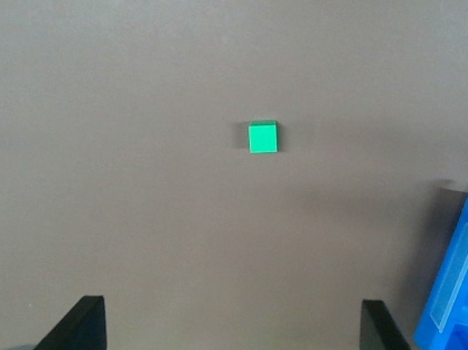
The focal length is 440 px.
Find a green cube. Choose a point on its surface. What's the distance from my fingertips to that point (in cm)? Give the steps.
Where the fingertips would meet: at (233, 327), depth ≈ 16.4 cm
Green cube: at (261, 131), depth ≈ 56.7 cm
Ahead = object depth - fingertip depth = 56.7 - 16.4 = 40.3 cm
Right of the fingertips ≈ 1.1 cm
Down from the fingertips ≈ -10.4 cm
Distance = √(ahead² + right² + down²) = √(40.3² + 1.1² + (-10.4)²) = 41.6 cm
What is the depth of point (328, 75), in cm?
57.0
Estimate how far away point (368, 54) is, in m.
0.56
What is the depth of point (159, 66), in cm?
57.6
